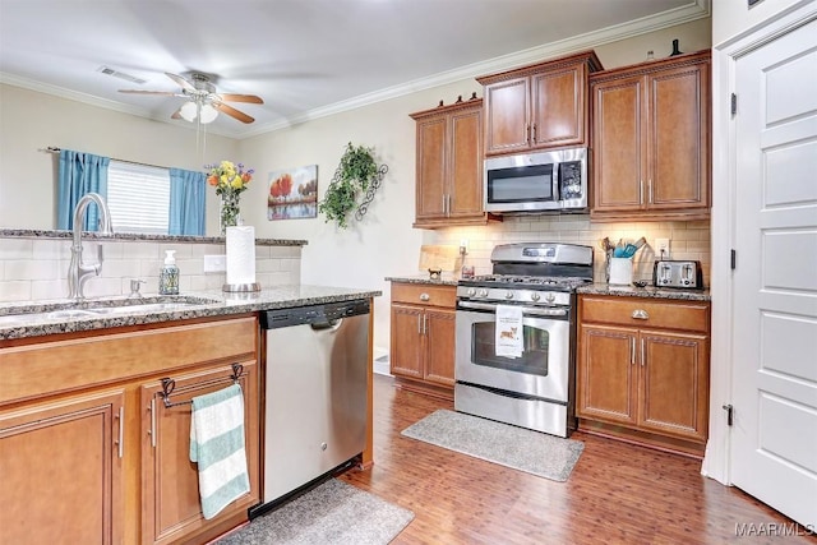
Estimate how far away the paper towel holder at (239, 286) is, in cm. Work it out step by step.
Edge pixels: (221, 288), (260, 287)
True span ≈ 19.1 cm
Span in the image = √((260 - 221)² + (288 - 287)²) = 39 px
Focal length ≈ 430 px
Distance = focal length × true span / span in the image = 430 × 19.1 / 39 = 210.6 cm
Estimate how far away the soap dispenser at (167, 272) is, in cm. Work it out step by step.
Edge pixels: (169, 249), (169, 295)
True span ≈ 21.0 cm
Span in the image = 295 - 249 = 46 px
Distance = focal length × true span / span in the image = 430 × 21.0 / 46 = 196.3 cm
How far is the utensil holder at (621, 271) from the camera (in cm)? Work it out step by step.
Edge pixels: (621, 257), (621, 286)
True span ≈ 19.5 cm
Span in the image = 286 - 257 = 29 px
Distance = focal length × true span / span in the image = 430 × 19.5 / 29 = 289.1 cm
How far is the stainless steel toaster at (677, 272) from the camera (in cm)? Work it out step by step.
Edge pixels: (652, 273), (703, 275)
True span ≈ 32.4 cm
Span in the image = √((703 - 652)² + (275 - 273)²) = 51 px
Distance = focal length × true span / span in the image = 430 × 32.4 / 51 = 273.2 cm
